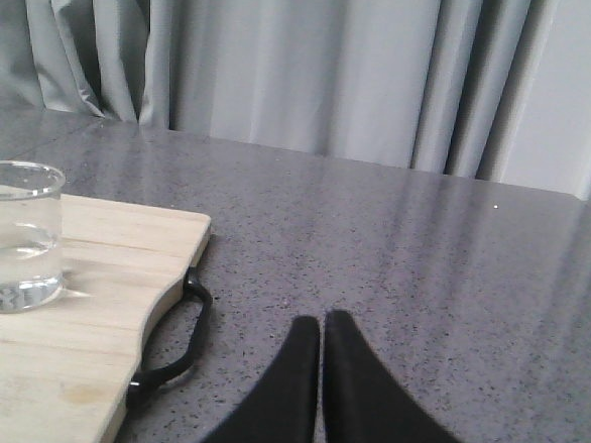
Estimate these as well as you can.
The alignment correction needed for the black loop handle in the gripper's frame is 7.7 cm to the left and 7.0 cm down.
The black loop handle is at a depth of 21.2 cm.
